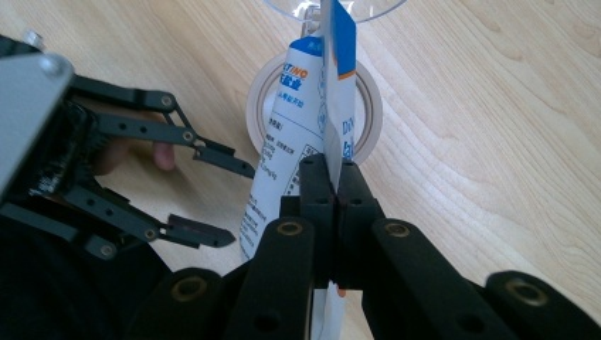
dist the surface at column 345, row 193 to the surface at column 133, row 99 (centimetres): 13.2
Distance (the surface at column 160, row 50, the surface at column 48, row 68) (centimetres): 17.6
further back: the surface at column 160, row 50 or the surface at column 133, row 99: surface at column 160, row 50
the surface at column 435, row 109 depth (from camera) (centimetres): 27.5
